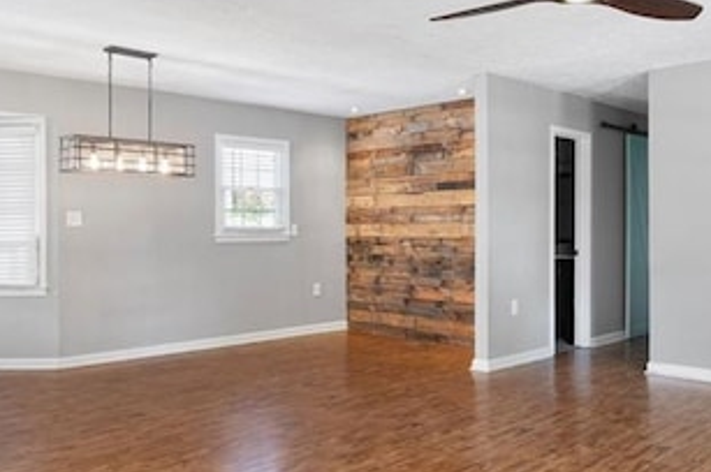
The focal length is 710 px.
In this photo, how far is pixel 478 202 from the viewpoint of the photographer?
19.9 feet

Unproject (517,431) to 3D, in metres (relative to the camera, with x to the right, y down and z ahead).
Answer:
(0.96, 1.16, 4.27)

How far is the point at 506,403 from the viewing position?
494 centimetres

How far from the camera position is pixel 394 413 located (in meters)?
4.70

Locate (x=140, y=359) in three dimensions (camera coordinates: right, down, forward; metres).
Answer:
(-1.99, 1.14, 6.50)

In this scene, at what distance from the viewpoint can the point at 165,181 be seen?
22.4 feet

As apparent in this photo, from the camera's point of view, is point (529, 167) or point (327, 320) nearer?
point (529, 167)

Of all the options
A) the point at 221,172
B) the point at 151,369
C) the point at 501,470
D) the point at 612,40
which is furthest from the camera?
the point at 221,172

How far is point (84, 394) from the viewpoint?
5163mm

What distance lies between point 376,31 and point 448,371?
2.93m

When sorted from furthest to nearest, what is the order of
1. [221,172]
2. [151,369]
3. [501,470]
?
[221,172] → [151,369] → [501,470]

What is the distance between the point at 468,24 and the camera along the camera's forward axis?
14.9 feet

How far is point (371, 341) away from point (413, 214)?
143 cm

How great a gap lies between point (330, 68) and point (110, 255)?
2642 millimetres

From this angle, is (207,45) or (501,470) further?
(207,45)

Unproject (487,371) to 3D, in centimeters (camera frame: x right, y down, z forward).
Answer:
(108, 112, 595)

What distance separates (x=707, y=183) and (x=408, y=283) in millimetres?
3145

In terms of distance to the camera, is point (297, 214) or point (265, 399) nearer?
point (265, 399)

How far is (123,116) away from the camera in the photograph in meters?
6.46

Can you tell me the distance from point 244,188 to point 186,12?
3412 mm

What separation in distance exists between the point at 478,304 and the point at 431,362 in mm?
802

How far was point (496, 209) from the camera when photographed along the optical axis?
6.07 meters

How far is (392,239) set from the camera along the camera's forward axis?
26.0ft
